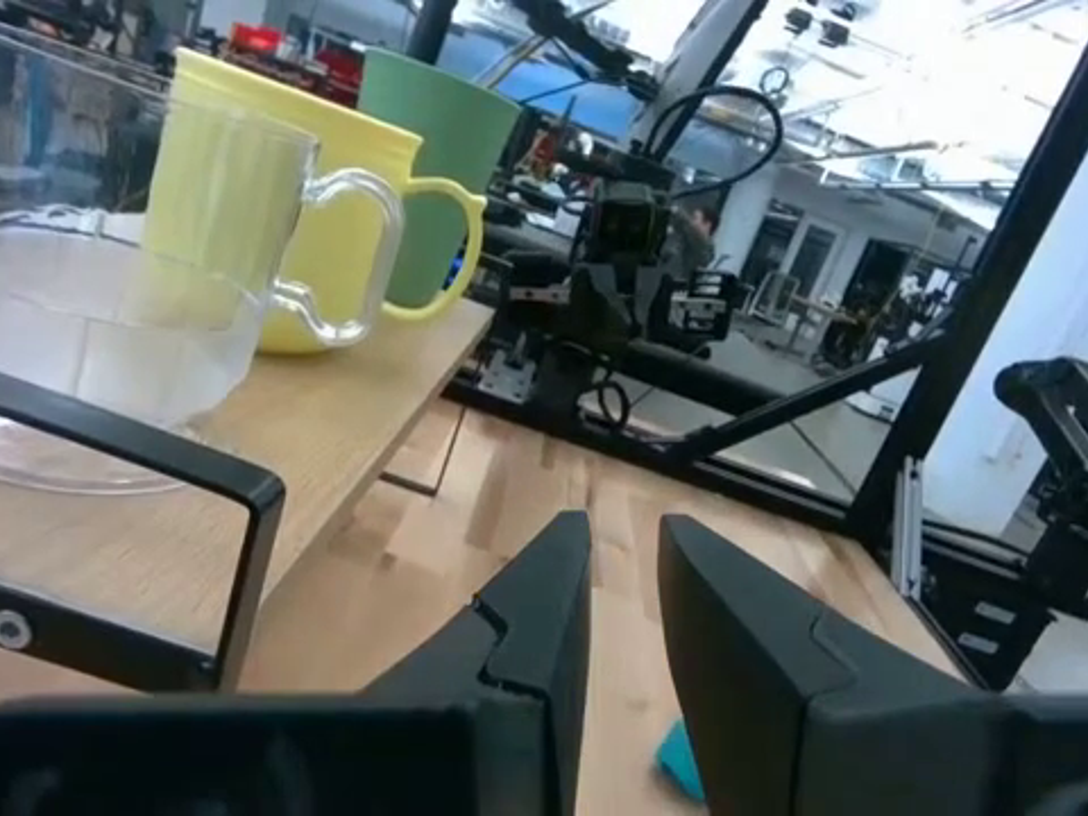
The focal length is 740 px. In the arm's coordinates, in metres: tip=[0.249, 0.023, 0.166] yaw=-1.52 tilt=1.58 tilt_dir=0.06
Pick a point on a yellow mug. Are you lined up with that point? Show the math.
Yellow mug: pixel (338, 230)
Spot straight below the gripper: (524, 771)
Gap right in the picture ≈ -0.095 m
Gap up in the picture ≈ 0.175 m
Picture right, in the arm's axes = (cos(yaw), sin(yaw)) = (cos(-1.52), sin(-1.52)) = (0.051, -0.999)
Picture up, in the arm's axes = (-sin(yaw), cos(yaw)) = (0.999, 0.051)
Move = gap right * picture right + gap up * picture up = -0.095 * (0.051, -0.999) + 0.175 * (0.999, 0.051) = (0.170, 0.104) m
Target = tip + move = (0.249, 0.023) + (0.170, 0.104) = (0.419, 0.127) m
Length of the move = sqrt(0.170^2 + 0.104^2) = 0.199 m
Lined up (within 0.02 m)? 0.199 >= 0.02, so no
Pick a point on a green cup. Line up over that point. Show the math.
Green cup: pixel (420, 98)
Spot straight below the gripper: (524, 771)
Gap right in the picture ≈ -0.112 m
Gap up in the picture ≈ 0.338 m
Picture right, in the arm's axes = (cos(yaw), sin(yaw)) = (cos(-1.52), sin(-1.52)) = (0.051, -0.999)
Picture up, in the arm's axes = (-sin(yaw), cos(yaw)) = (0.999, 0.051)
Move = gap right * picture right + gap up * picture up = -0.112 * (0.051, -0.999) + 0.338 * (0.999, 0.051) = (0.332, 0.129) m
Target = tip + move = (0.249, 0.023) + (0.332, 0.129) = (0.581, 0.152) m
Length of the move = sqrt(0.332^2 + 0.129^2) = 0.356 m
Lined up to begin with (within 0.02 m)? 0.356 >= 0.02, so no
